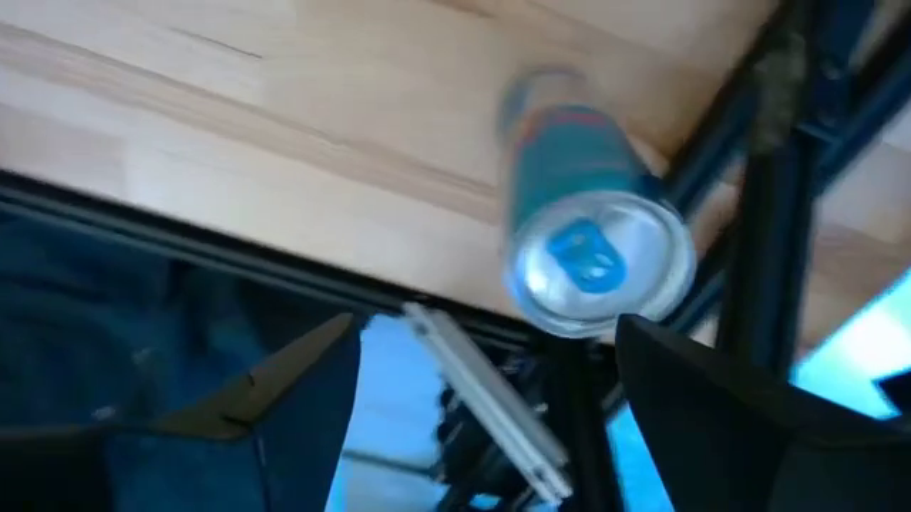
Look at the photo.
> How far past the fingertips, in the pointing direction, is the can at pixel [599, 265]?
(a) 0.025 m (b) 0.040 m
b
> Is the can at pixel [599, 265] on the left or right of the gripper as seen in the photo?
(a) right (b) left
a
